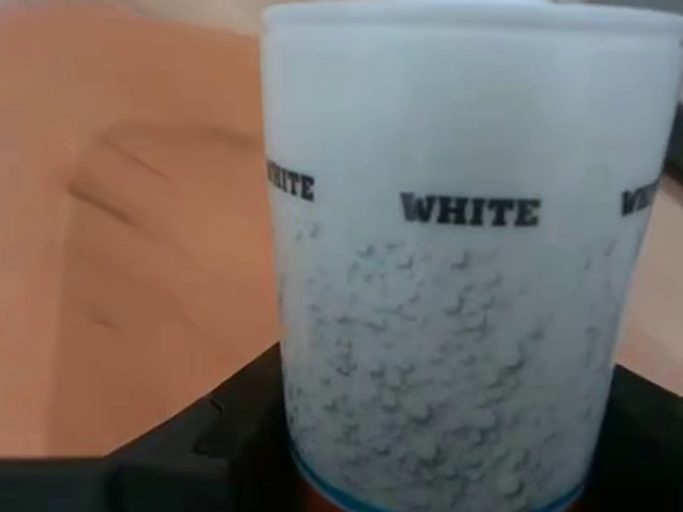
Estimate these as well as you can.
[INFO] the point at column 670, row 275/the point at column 22, row 220 closer to camera: The point at column 22, row 220.
[INFO] the point at column 10, row 425 camera depth: 20.1 cm.
[INFO] distance camera to the point at column 421, row 452: 6.2 cm.
[INFO] distance from the point at column 563, row 410 to the point at column 421, row 452: 1.8 cm.
[INFO] depth of the point at column 206, row 340: 21.2 cm.
[INFO] the point at column 46, row 400 camera range: 20.3 cm.
[INFO] lens-to-point at column 563, row 410 distance: 6.3 cm.
